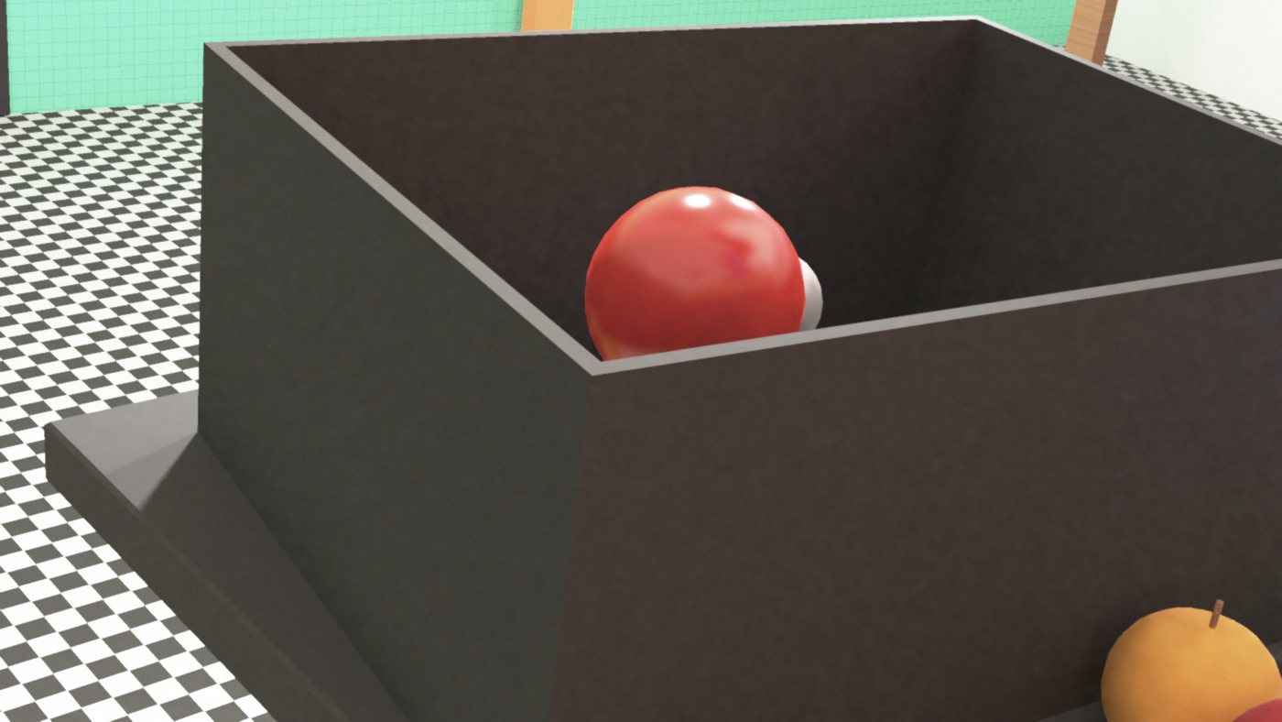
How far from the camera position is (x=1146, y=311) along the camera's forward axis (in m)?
0.55

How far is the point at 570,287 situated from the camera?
2.625ft

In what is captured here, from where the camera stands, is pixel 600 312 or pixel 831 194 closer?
pixel 600 312

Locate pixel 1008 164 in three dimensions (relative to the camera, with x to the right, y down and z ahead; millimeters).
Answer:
(183, -98, 857)

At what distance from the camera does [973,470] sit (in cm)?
54.0

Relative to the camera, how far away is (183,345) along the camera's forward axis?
8.592 feet

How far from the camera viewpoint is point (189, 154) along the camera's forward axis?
3.37m

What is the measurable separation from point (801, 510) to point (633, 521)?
0.06m

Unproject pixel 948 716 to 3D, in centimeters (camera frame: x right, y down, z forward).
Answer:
(10.5, 12.2, 59.0)

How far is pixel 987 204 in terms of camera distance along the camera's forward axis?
2.865 ft

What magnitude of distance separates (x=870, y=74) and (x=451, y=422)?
1.309ft

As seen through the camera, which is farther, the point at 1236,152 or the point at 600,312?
the point at 1236,152

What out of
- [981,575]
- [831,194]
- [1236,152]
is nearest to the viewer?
[981,575]

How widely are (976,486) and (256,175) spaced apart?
283 mm

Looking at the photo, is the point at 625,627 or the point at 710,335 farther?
the point at 710,335

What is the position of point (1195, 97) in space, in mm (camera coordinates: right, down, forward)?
(1525, -724, 4744)

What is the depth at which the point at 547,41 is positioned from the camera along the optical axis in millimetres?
737

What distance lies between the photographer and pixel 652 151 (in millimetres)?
792

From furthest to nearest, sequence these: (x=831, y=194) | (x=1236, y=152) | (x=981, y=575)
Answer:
1. (x=831, y=194)
2. (x=1236, y=152)
3. (x=981, y=575)

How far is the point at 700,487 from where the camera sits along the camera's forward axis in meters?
0.48

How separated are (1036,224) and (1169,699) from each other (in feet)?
1.07

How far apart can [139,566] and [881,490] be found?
316 millimetres

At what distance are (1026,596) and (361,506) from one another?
228 millimetres
